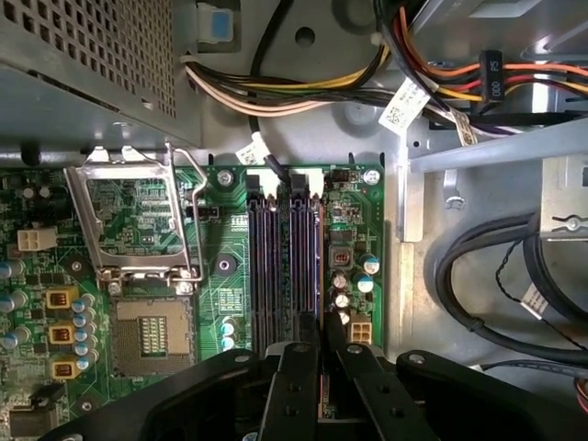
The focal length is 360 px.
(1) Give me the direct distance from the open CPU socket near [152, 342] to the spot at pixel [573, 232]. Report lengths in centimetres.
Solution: approx. 19.7 centimetres
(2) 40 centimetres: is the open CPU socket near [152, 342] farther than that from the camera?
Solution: no
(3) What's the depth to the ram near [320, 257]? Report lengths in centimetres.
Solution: approx. 16.4 centimetres
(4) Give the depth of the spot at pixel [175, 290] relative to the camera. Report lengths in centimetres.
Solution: approx. 18.3 centimetres
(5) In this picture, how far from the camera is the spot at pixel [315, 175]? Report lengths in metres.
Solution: approx. 0.164 metres
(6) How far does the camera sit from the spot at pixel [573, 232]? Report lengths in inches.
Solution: approx. 5.5 inches
